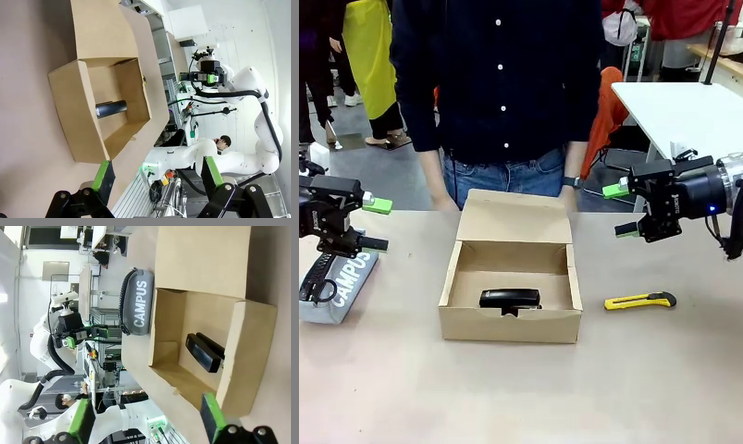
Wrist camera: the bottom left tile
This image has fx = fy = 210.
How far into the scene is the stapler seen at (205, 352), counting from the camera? Depth: 34.6cm.
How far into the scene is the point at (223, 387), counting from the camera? Depth: 25.6cm.
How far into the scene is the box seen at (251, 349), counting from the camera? Depth: 25.1cm.
